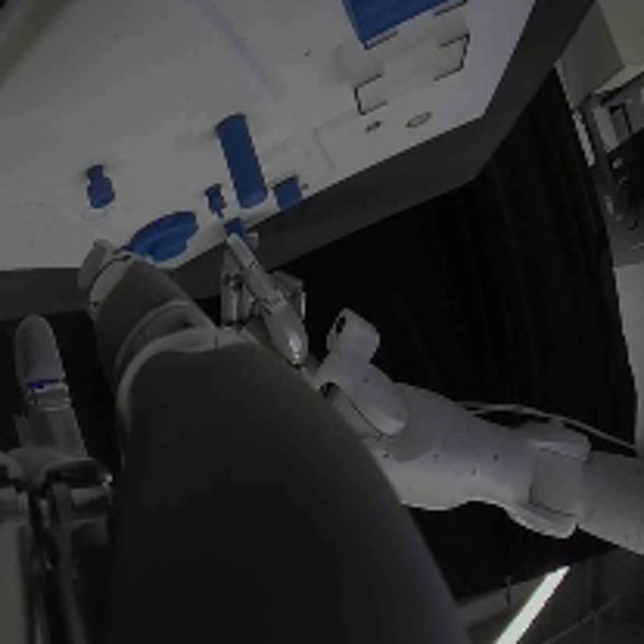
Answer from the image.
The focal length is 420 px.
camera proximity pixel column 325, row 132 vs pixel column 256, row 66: pixel column 256, row 66
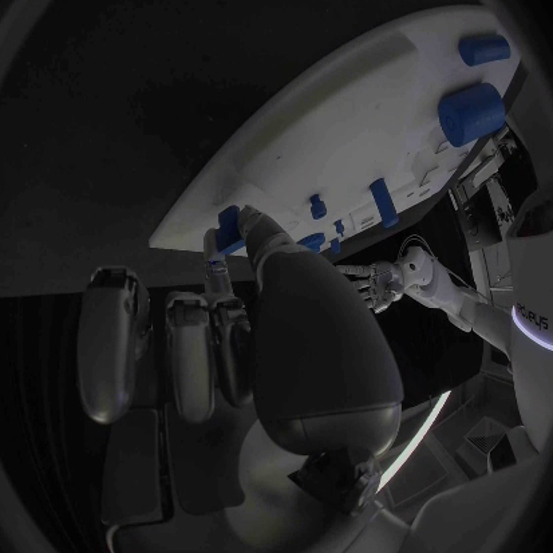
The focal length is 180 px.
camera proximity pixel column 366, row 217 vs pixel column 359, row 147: pixel column 359, row 147
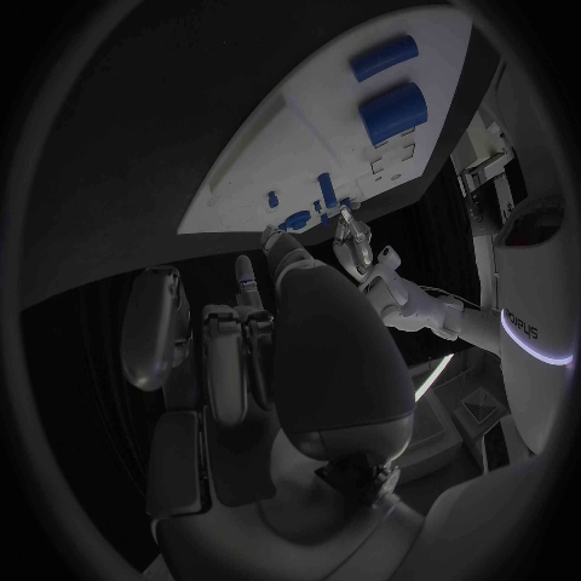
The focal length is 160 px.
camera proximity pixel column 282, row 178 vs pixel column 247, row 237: pixel column 282, row 178
